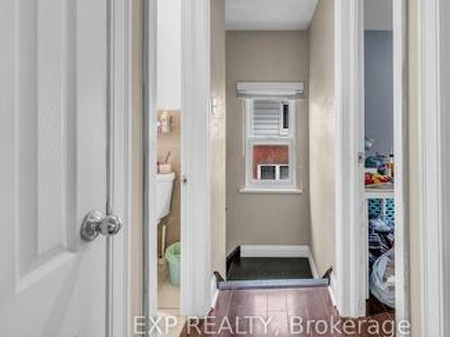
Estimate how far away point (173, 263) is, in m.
2.545
